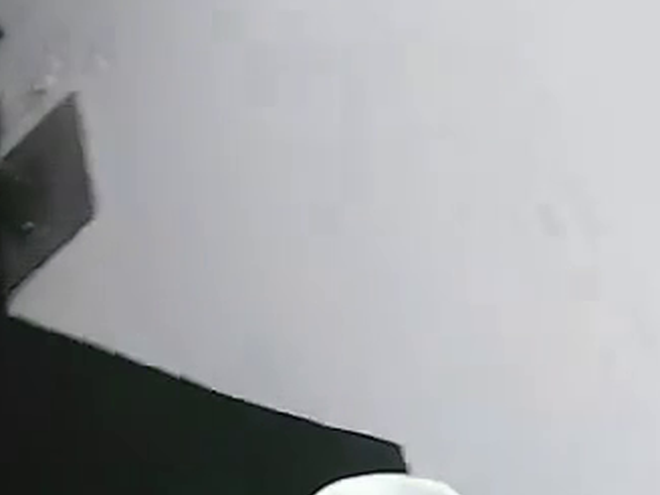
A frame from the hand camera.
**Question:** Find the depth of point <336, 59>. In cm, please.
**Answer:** about 84.7 centimeters

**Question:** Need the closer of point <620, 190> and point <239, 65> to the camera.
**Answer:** point <620, 190>

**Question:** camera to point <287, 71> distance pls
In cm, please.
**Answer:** about 88.4 centimeters

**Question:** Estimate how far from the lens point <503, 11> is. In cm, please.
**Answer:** about 74.0 centimeters

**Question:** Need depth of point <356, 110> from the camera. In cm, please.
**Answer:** about 81.2 centimeters

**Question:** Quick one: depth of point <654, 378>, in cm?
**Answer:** about 57.6 centimeters

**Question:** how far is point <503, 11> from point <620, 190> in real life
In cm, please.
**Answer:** about 19.4 centimeters

